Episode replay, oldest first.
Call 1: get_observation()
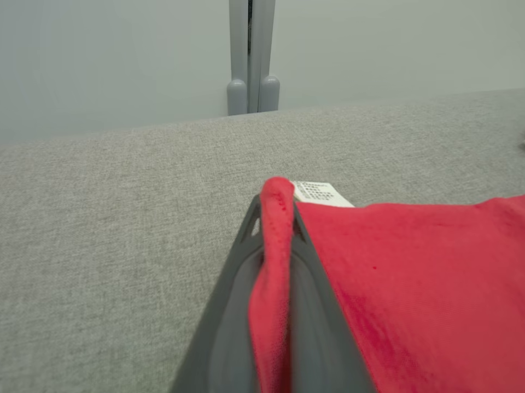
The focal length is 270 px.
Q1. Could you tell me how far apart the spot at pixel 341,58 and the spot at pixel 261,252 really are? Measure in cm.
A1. 57.8 centimeters

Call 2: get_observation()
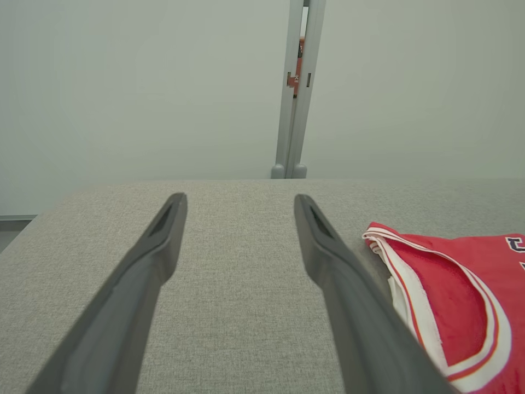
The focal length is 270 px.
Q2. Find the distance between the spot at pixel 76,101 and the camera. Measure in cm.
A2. About 62.9 centimeters.

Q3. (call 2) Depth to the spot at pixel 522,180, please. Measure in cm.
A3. Looks like 56.2 centimeters.

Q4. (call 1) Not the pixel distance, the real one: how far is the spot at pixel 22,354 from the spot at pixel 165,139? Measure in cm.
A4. Close to 13.8 centimeters.

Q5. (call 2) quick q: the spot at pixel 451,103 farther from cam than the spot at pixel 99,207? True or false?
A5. true

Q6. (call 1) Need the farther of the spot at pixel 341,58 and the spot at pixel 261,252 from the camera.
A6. The spot at pixel 341,58 is further away.

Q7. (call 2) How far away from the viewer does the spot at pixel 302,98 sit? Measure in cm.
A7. That's 72.7 centimeters.

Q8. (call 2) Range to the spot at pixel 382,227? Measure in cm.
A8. Roughly 31.5 centimeters from the viewpoint.

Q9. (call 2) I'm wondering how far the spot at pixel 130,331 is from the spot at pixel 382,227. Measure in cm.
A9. Looks like 30.4 centimeters.

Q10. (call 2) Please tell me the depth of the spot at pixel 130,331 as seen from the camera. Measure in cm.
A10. About 5.8 centimeters from the camera.

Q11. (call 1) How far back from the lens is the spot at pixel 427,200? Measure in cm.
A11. Looks like 15.3 centimeters.

